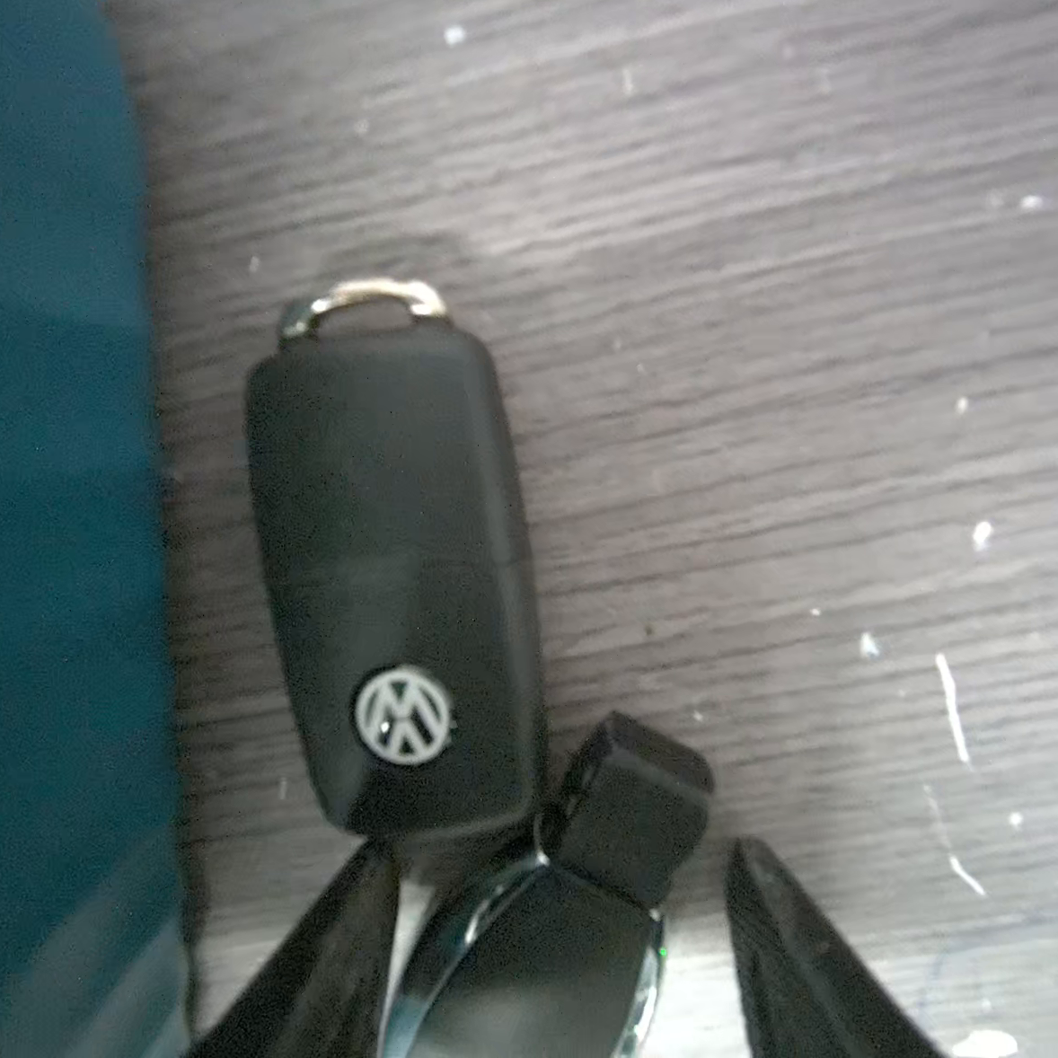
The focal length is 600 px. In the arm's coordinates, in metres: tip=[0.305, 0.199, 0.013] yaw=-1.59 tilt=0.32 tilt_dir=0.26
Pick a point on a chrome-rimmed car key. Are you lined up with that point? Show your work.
Chrome-rimmed car key: at (537, 970)
Going straight down, the gripper lands at: (587, 866)
Gap right in the picture ~ -0.005 m
Gap up in the picture ~ -0.003 m
Picture right, in the arm's axes = (cos(yaw), sin(yaw)) = (cos(-1.59), sin(-1.59)) = (-0.019, -1.000)
Picture up, in the arm's axes = (-sin(yaw), cos(yaw)) = (1.000, -0.019)
Move = gap right * picture right + gap up * picture up = -0.005 * (-0.019, -1.000) + (-0.003) * (1.000, -0.019) = (-0.003, 0.005) m
Target = tip + move = (0.305, 0.199) + (-0.003, 0.005) = (0.302, 0.204) m
Length of the move = sqrt((-0.003)**2 + 0.005**2) = 0.006 m
Lined up (within 0.02 m)? 0.006 < 0.02, so yes
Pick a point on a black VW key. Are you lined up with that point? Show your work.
Black VW key: at (398, 588)
Going straight down, the gripper lands at: (587, 866)
Gap right in the picture ~ -0.023 m
Gap up in the picture ~ 0.045 m
Picture right, in the arm's axes = (cos(yaw), sin(yaw)) = (cos(-1.59), sin(-1.59)) = (-0.019, -1.000)
Picture up, in the arm's axes = (-sin(yaw), cos(yaw)) = (1.000, -0.019)
Move = gap right * picture right + gap up * picture up = -0.023 * (-0.019, -1.000) + 0.045 * (1.000, -0.019) = (0.045, 0.022) m
Target = tip + move = (0.305, 0.199) + (0.045, 0.022) = (0.350, 0.221) m
Length of the move = sqrt(0.045**2 + 0.022**2) = 0.050 m
Lined up (within 0.02 m)? 0.050 >= 0.02, so no
